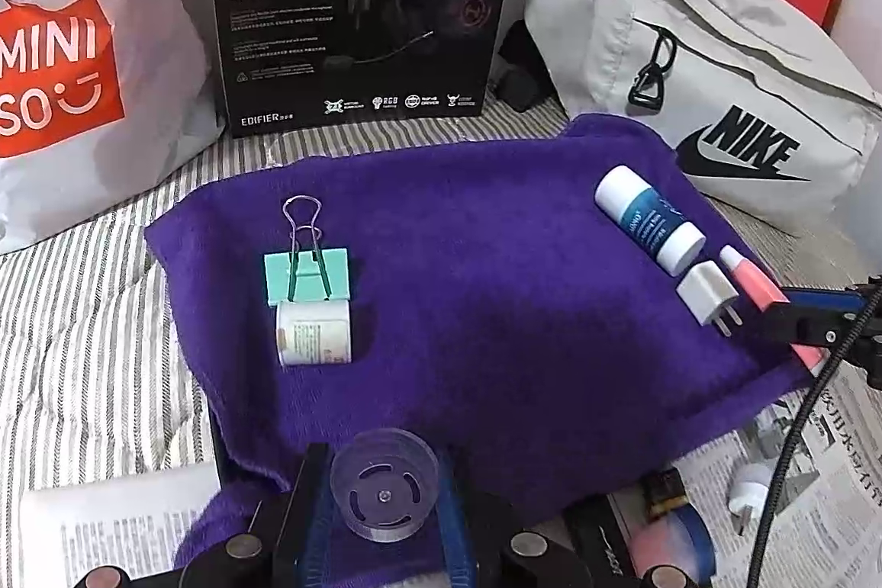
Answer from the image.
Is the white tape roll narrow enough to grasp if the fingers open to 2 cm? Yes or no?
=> no
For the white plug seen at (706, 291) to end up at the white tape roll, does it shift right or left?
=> left
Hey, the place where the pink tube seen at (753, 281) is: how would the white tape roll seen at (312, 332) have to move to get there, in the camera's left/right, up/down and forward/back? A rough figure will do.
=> right: 21 cm, then up: 3 cm, then back: 2 cm
